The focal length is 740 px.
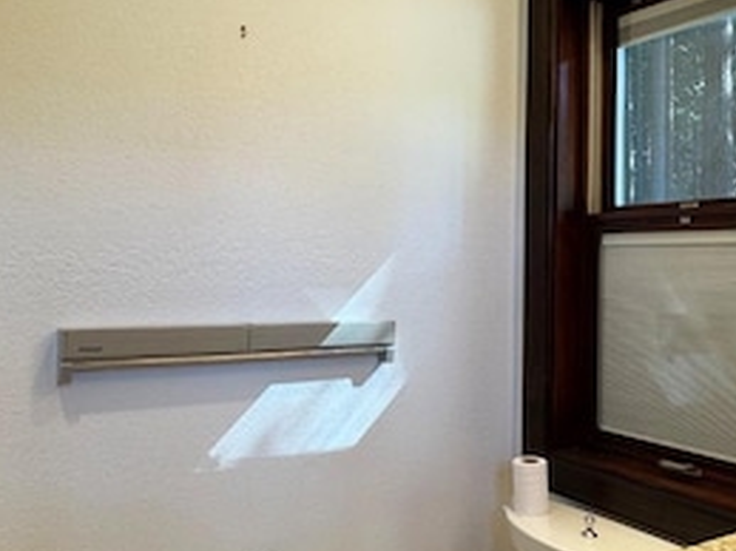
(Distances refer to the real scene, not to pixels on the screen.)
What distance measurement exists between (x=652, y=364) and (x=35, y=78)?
1.40 meters

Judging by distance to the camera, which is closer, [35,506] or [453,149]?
[35,506]

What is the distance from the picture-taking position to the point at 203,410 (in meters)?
1.44

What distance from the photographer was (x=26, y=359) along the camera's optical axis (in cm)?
129

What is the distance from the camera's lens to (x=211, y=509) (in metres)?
1.45

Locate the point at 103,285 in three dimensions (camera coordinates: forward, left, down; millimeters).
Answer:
(1347, 476, 16)

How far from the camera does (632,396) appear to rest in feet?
5.68

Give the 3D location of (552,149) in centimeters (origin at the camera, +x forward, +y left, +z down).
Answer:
(176, -44, -30)

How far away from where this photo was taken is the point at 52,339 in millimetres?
1309

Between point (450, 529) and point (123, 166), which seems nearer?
point (123, 166)

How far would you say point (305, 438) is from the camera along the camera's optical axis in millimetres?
1540

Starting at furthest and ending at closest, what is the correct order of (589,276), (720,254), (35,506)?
(589,276) > (720,254) > (35,506)

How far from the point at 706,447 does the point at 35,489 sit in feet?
4.29

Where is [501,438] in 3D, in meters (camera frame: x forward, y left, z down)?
(1.81, -0.33, 0.39)

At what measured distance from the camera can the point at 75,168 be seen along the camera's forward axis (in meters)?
1.32

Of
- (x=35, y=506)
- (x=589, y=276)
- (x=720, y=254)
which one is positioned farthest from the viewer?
(x=589, y=276)

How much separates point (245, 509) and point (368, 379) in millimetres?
362

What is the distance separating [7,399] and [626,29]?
61.3 inches

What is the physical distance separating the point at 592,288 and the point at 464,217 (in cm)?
37

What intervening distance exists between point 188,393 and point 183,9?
0.73 metres

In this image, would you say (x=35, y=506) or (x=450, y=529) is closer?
(x=35, y=506)

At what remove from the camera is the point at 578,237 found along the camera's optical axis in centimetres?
181

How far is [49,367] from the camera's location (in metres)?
1.31
